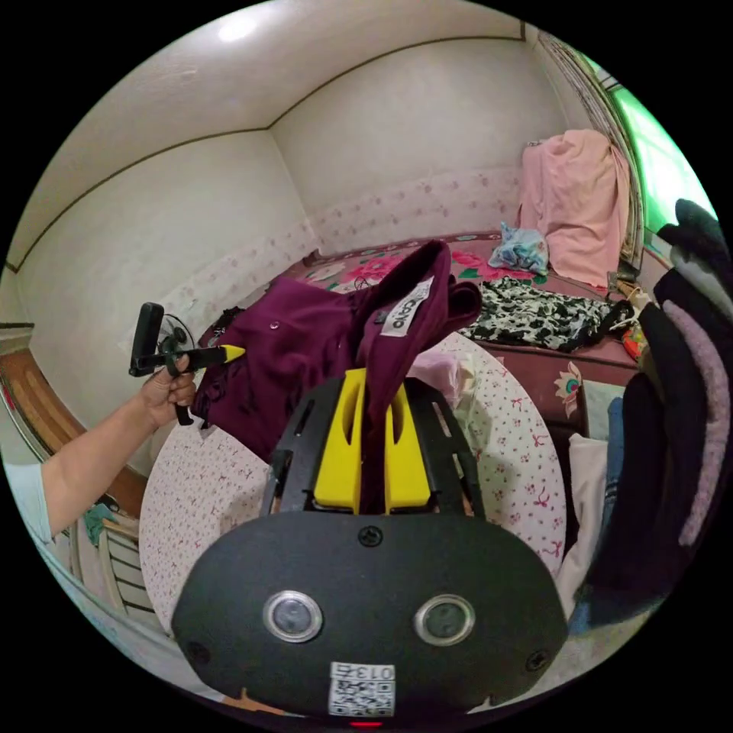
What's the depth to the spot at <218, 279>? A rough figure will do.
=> 68 inches.
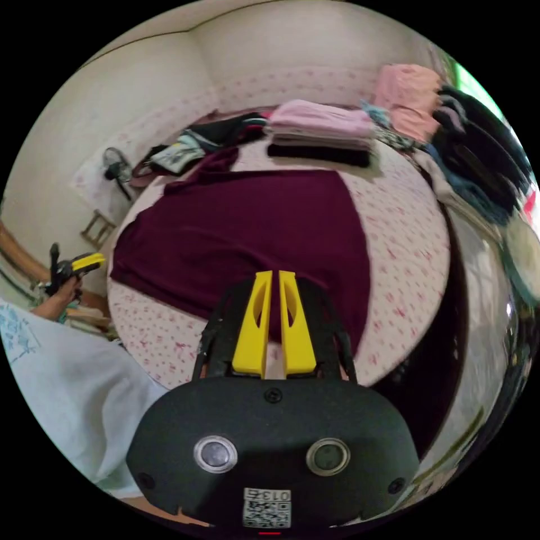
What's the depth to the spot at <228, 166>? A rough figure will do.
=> 20 inches.
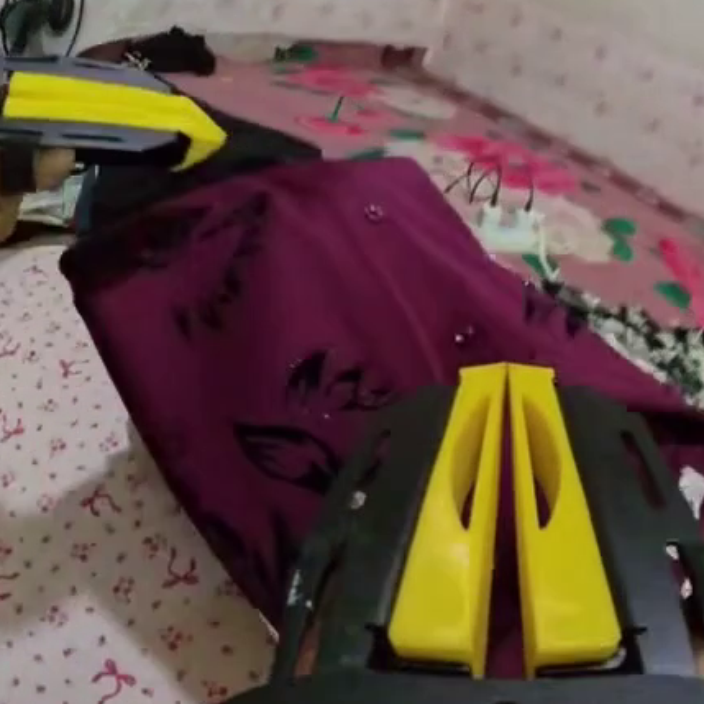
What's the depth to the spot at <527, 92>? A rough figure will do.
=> 87 inches.
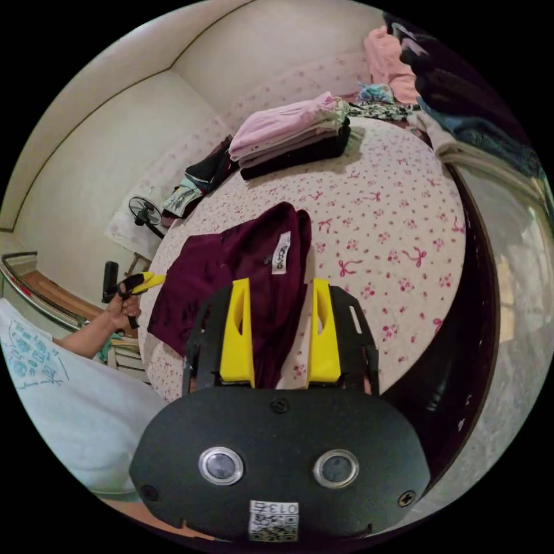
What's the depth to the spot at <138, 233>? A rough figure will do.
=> 62 inches.
